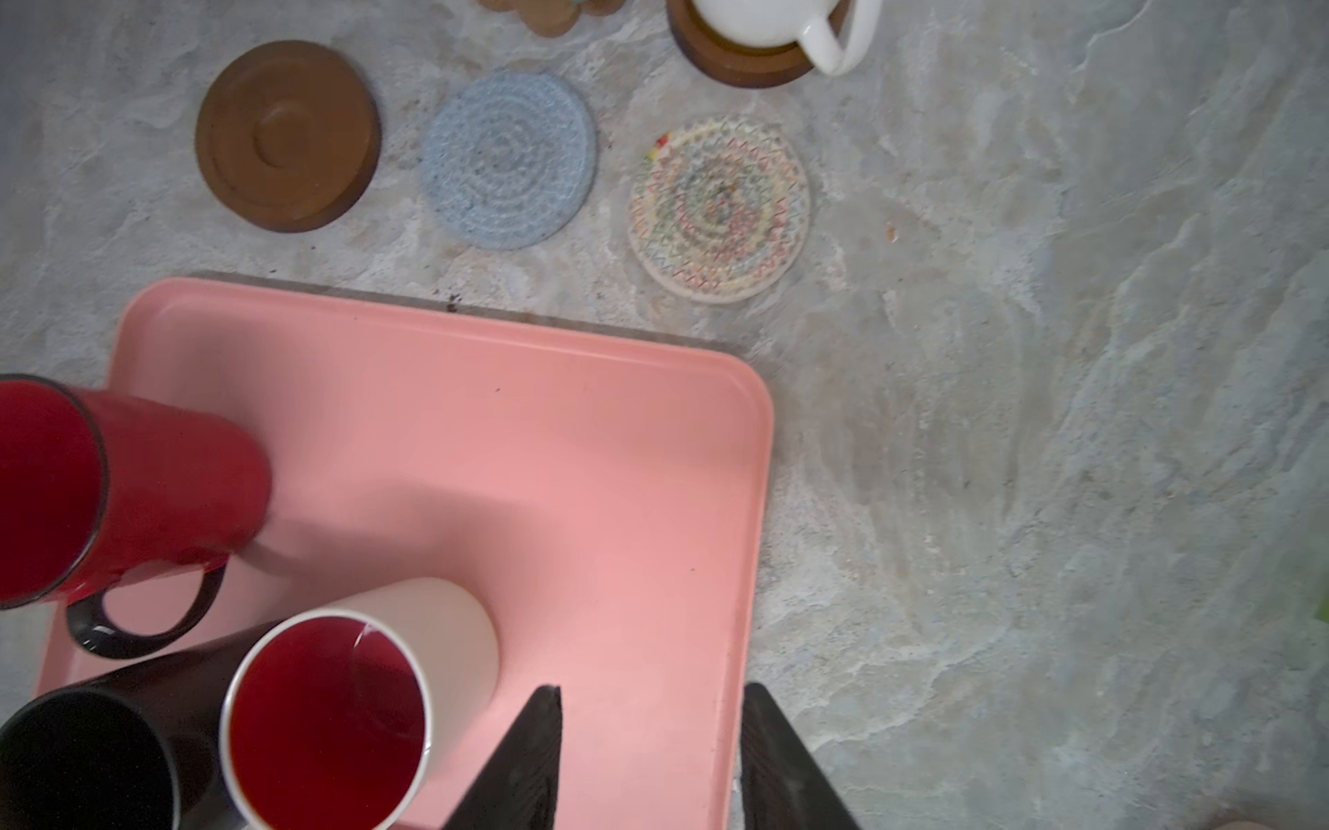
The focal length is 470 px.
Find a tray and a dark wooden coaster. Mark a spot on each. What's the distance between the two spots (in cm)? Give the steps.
Tray: pixel (542, 465), depth ≈ 26.8 cm
Dark wooden coaster: pixel (288, 136), depth ≈ 28.7 cm
Offset across the image ≈ 24.7 cm
Depth offset = 28.7 − 26.8 = 1.9 cm
Straight-line distance = √(offset across the image² + depth offset²) = √(24.7² + 1.9²) = 24.8 cm
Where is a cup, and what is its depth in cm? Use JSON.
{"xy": [136, 485], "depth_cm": 19.7}
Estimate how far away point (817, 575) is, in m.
0.259
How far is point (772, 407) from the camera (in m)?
0.254
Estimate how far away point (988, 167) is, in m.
0.275
